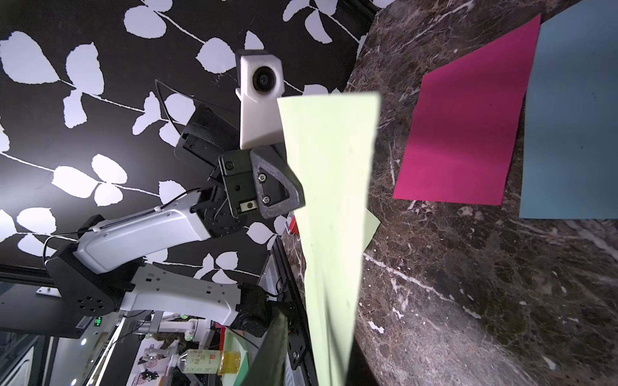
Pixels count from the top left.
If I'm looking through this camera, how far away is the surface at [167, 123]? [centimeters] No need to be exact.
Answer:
The surface at [167, 123] lies at roughly 60 cm from the camera.
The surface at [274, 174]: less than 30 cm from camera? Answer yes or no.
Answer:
yes
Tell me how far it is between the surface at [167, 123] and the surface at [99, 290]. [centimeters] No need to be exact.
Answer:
The direct distance between the surface at [167, 123] and the surface at [99, 290] works out to 43 cm.
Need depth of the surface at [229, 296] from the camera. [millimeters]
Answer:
The surface at [229, 296] appears at a camera distance of 457 mm.
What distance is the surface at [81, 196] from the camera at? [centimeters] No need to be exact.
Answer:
The estimated depth of the surface at [81, 196] from the camera is 59 cm.
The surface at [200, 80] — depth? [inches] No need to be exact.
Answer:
The distance between the lens and the surface at [200, 80] is 23 in.
